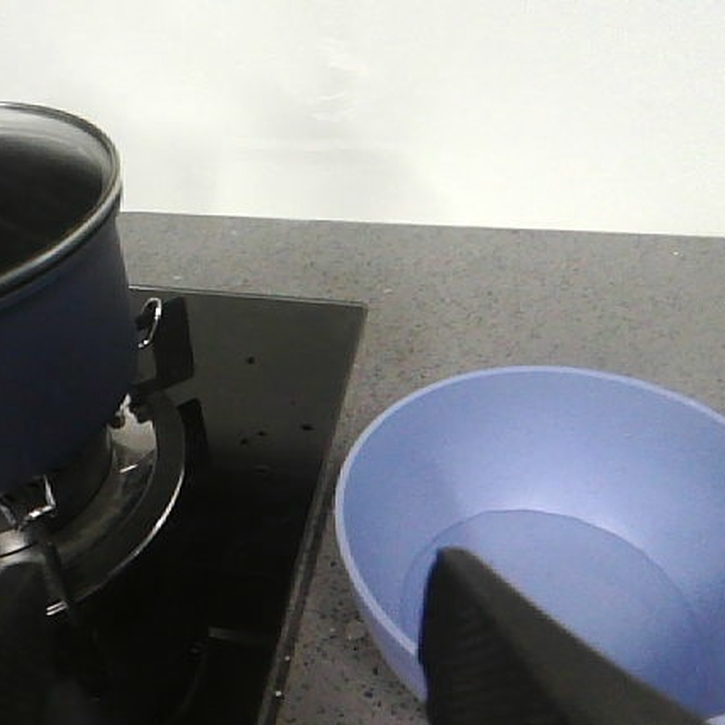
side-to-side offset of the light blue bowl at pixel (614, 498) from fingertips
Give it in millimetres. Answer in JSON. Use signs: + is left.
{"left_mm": -149}
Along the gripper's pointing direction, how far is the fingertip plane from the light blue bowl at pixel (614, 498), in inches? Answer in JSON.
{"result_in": 7.6}
